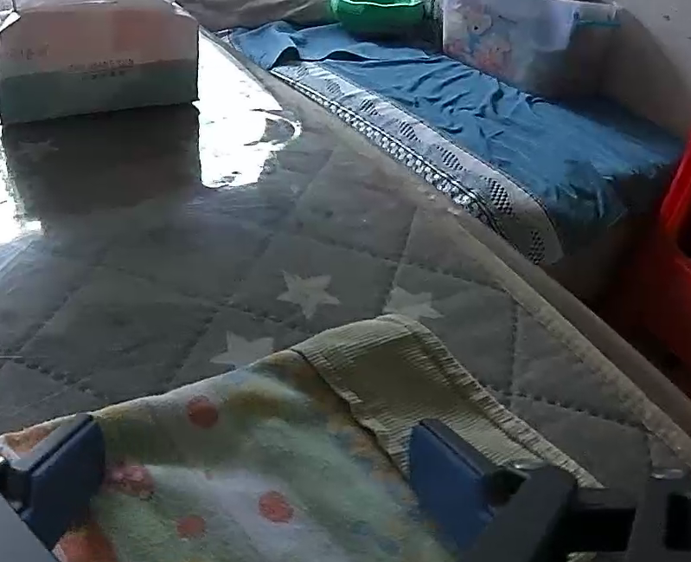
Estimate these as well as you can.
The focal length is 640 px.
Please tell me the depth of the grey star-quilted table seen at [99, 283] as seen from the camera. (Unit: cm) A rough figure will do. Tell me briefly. From the lens, the grey star-quilted table seen at [99, 283] is about 21 centimetres away.
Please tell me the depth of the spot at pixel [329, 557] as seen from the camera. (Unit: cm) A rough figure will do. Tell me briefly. From the lens, the spot at pixel [329, 557] is about 14 centimetres away.
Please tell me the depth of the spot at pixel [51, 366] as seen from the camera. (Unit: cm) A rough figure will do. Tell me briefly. From the lens, the spot at pixel [51, 366] is about 18 centimetres away.
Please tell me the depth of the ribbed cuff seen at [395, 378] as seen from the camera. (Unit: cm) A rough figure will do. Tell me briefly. From the lens, the ribbed cuff seen at [395, 378] is about 18 centimetres away.
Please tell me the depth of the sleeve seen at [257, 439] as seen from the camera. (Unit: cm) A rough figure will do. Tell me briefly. From the lens, the sleeve seen at [257, 439] is about 17 centimetres away.
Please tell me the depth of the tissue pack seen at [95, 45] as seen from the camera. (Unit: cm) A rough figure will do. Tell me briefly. From the lens, the tissue pack seen at [95, 45] is about 32 centimetres away.
